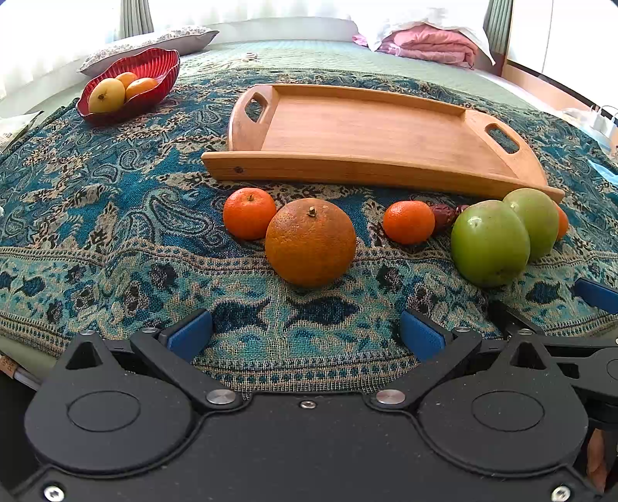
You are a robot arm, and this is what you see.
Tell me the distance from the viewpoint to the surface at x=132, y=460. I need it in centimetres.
I'd say 3.4 cm.

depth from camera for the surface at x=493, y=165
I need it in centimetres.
It's roughly 28.7 cm from the lens.

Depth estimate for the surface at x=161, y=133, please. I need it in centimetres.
Roughly 32.4 cm.

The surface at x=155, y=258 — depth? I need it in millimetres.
162 mm or so.

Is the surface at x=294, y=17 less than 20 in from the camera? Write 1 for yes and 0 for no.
0

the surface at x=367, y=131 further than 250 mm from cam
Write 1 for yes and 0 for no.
1

